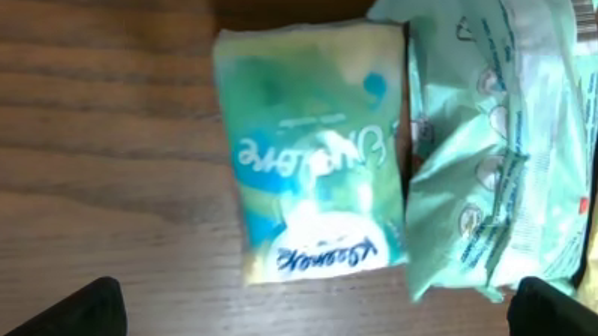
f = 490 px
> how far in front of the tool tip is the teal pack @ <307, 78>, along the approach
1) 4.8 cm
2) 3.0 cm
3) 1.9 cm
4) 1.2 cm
1) 4.8 cm
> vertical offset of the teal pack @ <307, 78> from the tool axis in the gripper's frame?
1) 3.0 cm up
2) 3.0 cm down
1) 3.0 cm up
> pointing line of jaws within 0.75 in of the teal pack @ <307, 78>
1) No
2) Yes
1) No
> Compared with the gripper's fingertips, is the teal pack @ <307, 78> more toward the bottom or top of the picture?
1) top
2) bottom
1) top
